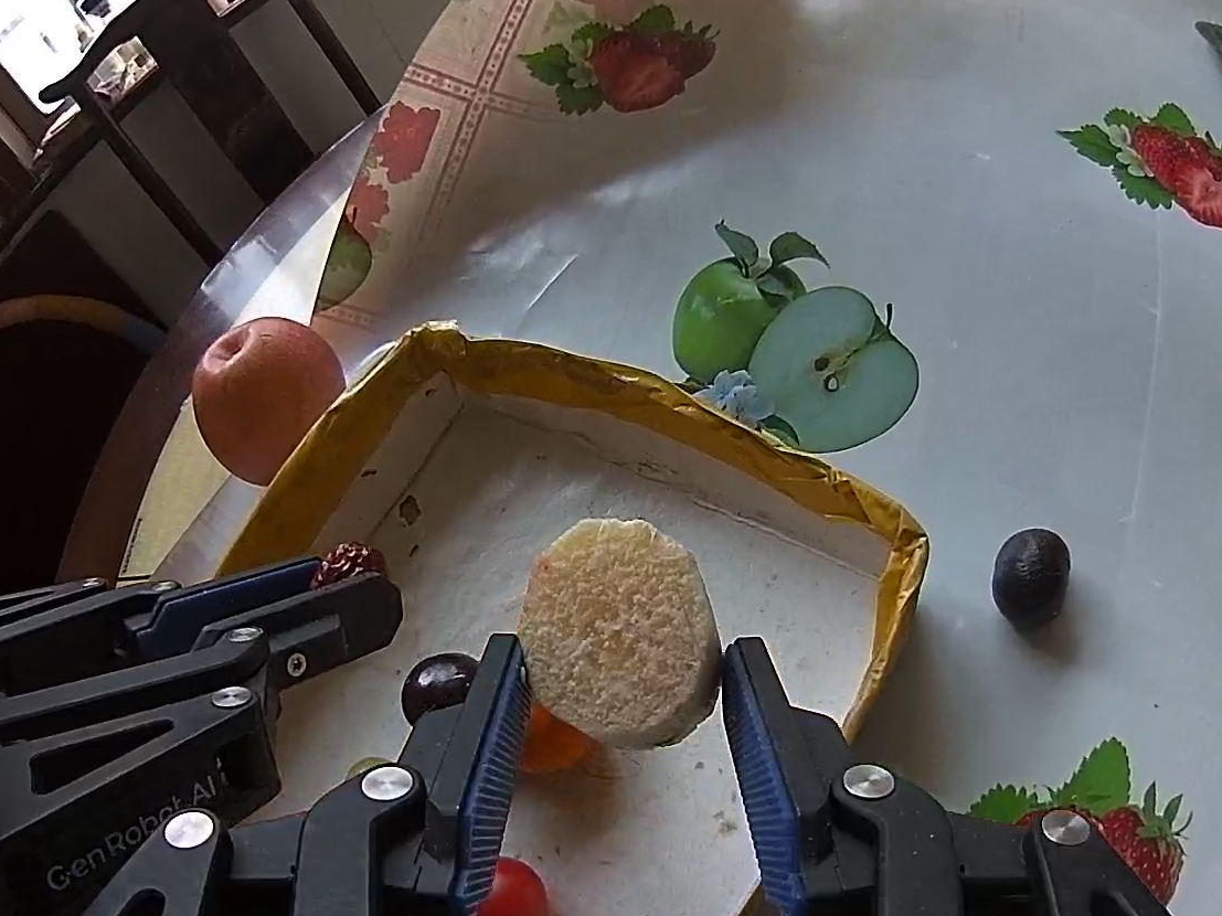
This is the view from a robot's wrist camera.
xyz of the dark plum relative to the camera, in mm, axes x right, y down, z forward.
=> [109, 26, 157]
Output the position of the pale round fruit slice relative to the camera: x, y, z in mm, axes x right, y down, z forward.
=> [-1, 28, 111]
